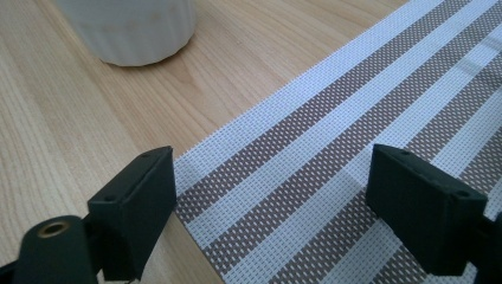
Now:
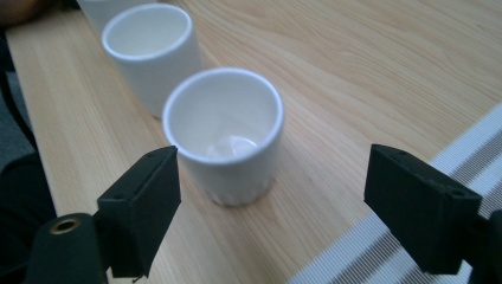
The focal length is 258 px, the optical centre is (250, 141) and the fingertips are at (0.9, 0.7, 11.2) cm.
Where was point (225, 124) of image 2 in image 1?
out of view
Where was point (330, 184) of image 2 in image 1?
[263, 44]
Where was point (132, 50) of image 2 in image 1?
out of view
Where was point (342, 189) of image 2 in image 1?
[277, 48]
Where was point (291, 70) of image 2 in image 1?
out of view
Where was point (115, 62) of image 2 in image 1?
out of view
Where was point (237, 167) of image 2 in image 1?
out of view
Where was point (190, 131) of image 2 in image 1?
out of view
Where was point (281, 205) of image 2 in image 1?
[199, 67]
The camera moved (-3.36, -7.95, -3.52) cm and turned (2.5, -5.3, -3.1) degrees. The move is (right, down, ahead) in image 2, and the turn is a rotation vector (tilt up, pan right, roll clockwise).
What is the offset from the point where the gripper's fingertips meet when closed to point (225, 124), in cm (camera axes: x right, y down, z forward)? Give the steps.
Same point in image 1: out of view, so can't triangulate
Depth ≈ 19.2 cm
Right of the camera = (x - centre x) · depth / focal length = (225 - 250) · 19.2 / 258 = -1.9 cm
Down from the camera = (y - centre y) · depth / focal length = (124 - 141) · 19.2 / 258 = -1.3 cm
From the fingertips = (right, down, depth) - fingertips = (-1.9, -1.3, 19.2) - (0.9, 0.7, 11.2) = (-2.8, -2.0, 8.0) cm
Between the fingers? no
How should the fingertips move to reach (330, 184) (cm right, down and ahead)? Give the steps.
Same point in image 1: (263, 44)
Lens distortion: small
Without the rotation = (263, 44) rotated by (-2.5, 5.3, 3.1) degrees = (292, 57)
Disparity in y = 57 - 184 = -127 px
Pixels from centre = 57 - 141 = -84 px
Depth = (focal length · move down - pixels from centre · move ahead) / disparity = (258 · (-7.95) - (-84) · (-3.52)) / (-127) = (-2051.1 - 295.68) / (-127) = -2346.78 / (-127) = 18.5 cm
Right of the camera = (x - centre x) · depth / focal length = (330 - 250) · 18.5 / 258 = 5.7 cm
Down from the camera = (y - centre y) · depth / focal length = (184 - 141) · 18.5 / 258 = 3.1 cm
From the fingertips = (right, down, depth) - fingertips = (5.7, 3.1, 18.5) - (0.9, 0.7, 11.2) = (4.8, 2.4, 7.3) cm
Between the fingers? no
